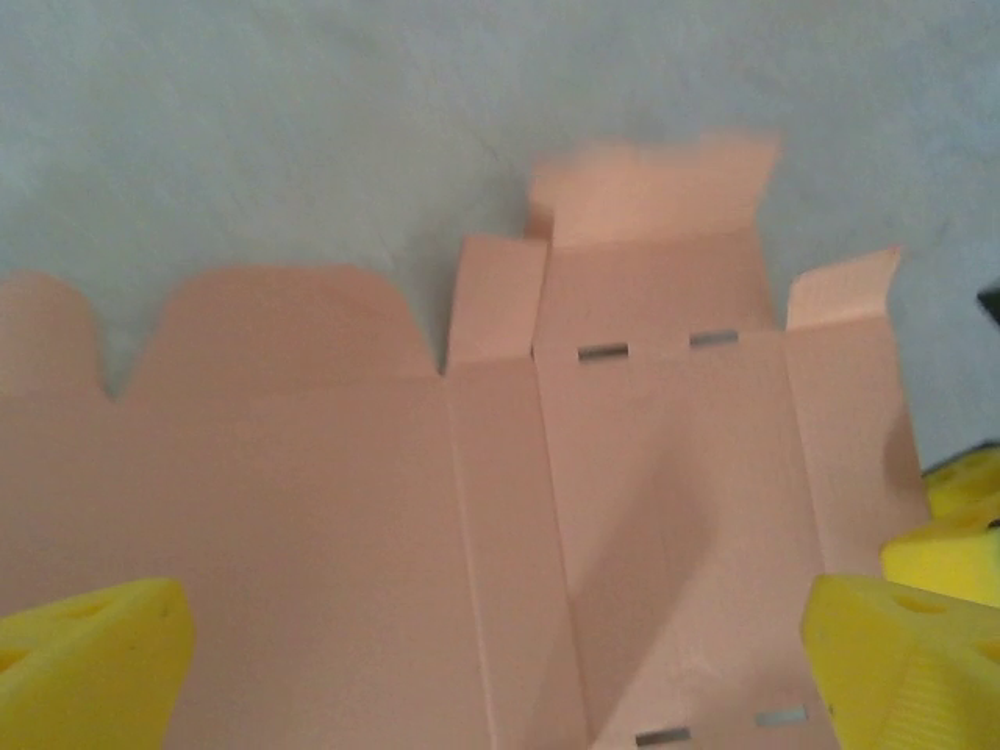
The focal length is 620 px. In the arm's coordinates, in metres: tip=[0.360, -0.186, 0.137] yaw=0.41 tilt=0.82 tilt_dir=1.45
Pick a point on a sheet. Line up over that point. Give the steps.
Sheet: pixel (313, 500)
Going straight down, the gripper lands at: (318, 565)
Offset right in the image ≈ -0.003 m
Offset up in the image ≈ 0.020 m
Image right, in the arm's axes = (cos(yaw), sin(yaw)) = (cos(0.41), sin(0.41)) = (0.917, 0.399)
Image up, in the arm's axes = (-sin(yaw), cos(yaw)) = (-0.399, 0.917)
Move = offset right * image right + offset up * image up = -0.003 * (0.917, 0.399) + 0.020 * (-0.399, 0.917) = (-0.011, 0.017) m
Target = tip + move = (0.360, -0.186) + (-0.011, 0.017) = (0.349, -0.169) m
Length of the move = sqrt((-0.011)^2 + 0.017^2) = 0.02025 m
Lined up before moving (within 0.02 m)? 0.02025 >= 0.02, so no
